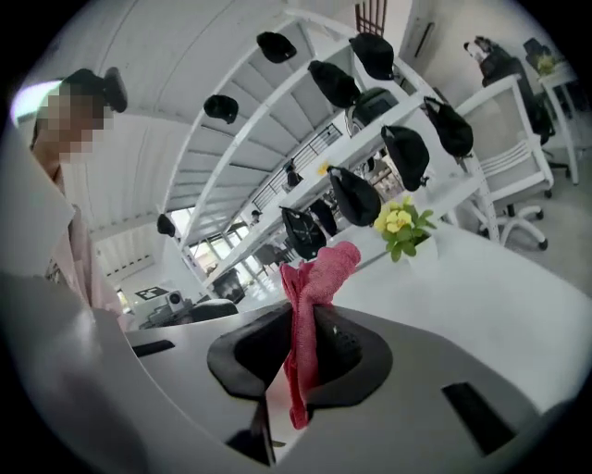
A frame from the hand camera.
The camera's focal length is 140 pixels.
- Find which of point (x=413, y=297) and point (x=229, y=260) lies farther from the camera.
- I think point (x=229, y=260).
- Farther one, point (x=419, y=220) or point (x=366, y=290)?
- Probably point (x=366, y=290).
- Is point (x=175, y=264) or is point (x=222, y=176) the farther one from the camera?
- Point (x=175, y=264), by depth.
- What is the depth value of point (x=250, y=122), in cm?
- About 55.1 cm from the camera.
